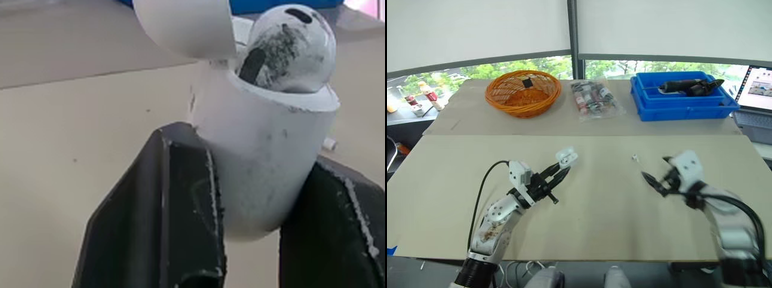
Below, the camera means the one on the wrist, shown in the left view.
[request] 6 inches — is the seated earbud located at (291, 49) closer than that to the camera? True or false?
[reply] True.
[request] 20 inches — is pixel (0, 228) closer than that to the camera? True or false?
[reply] True.
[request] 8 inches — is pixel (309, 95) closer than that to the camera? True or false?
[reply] True.
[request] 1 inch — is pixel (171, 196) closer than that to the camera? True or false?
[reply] False.
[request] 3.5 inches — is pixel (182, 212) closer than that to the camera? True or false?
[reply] True.
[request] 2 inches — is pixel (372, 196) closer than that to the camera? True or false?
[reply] False.
